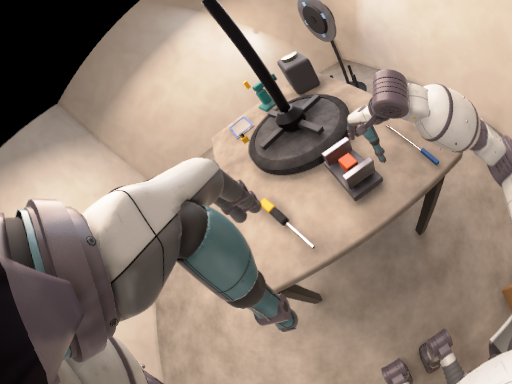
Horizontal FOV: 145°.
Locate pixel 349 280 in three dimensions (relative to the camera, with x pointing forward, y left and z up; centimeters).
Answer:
(117.5, -62.9, -59.6)

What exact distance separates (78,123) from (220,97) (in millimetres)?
2444

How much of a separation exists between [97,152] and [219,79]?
2.233 metres

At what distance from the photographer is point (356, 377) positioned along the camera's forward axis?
0.756m

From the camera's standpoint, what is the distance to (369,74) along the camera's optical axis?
220.4 cm

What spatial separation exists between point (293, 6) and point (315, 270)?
3373mm

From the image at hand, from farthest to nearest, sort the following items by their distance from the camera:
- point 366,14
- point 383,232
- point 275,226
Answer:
point 366,14, point 383,232, point 275,226

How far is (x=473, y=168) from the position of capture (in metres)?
0.929

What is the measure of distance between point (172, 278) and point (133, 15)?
11.486 ft

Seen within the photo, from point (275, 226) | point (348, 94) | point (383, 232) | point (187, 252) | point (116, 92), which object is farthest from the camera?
point (116, 92)

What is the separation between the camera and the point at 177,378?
1.291 meters

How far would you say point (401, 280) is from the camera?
0.969 meters

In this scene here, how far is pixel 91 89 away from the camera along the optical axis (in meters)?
2.059

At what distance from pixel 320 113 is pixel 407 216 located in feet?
3.196

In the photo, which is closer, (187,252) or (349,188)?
(187,252)

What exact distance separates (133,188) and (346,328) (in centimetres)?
141.6

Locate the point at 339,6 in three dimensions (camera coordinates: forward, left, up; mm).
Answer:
(1769, -1141, 2535)

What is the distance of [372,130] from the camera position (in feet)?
1.479

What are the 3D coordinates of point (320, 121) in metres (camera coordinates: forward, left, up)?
(0.888, -0.306, 0.334)

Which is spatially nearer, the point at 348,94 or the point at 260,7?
the point at 348,94

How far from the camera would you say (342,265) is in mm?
1262

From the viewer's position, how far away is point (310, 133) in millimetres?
879
